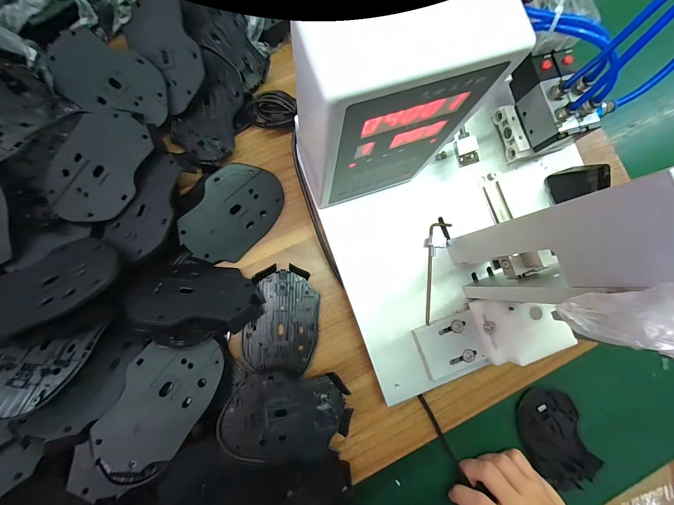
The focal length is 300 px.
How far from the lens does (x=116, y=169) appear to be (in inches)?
11.32

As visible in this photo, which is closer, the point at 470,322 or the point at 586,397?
the point at 470,322

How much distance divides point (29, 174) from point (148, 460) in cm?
28.1

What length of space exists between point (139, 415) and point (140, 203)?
0.618 ft

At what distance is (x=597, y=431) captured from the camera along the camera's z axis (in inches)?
14.78

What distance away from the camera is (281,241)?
1.063 ft

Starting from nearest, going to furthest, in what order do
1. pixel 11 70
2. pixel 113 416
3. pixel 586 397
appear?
pixel 113 416 → pixel 11 70 → pixel 586 397

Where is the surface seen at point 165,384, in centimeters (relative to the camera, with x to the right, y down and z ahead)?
(-15.1, 11.6, 26.5)

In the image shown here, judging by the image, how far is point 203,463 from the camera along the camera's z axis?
0.269 m

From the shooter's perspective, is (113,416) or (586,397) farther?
(586,397)

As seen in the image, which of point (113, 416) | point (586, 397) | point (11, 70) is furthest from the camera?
point (586, 397)

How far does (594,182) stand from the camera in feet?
1.006

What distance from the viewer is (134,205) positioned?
29.0cm

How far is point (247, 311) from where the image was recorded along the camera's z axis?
0.896ft

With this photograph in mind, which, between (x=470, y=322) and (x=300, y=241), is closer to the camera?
(x=470, y=322)

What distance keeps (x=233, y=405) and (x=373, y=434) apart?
0.477ft

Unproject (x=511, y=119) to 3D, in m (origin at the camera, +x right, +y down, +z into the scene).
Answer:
(0.182, -0.139, 0.314)

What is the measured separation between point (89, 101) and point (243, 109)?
144 millimetres

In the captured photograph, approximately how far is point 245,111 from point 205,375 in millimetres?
271

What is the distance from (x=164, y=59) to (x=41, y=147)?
5.71 inches

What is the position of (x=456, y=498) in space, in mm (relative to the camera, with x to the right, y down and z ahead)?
(125, 259, 316)

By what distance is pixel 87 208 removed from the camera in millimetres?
289

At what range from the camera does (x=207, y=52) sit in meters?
0.311
